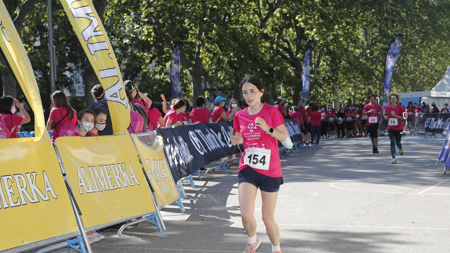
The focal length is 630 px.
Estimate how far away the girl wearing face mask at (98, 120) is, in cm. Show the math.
Edges: (98, 108), (96, 136)
Actual span ≈ 37.9 cm
Span in the image = √((98 - 96)² + (136 - 108)²) = 28 px
Depth = focal length · actual span / span in the image = 630 · 37.9 / 28 = 852.8 cm
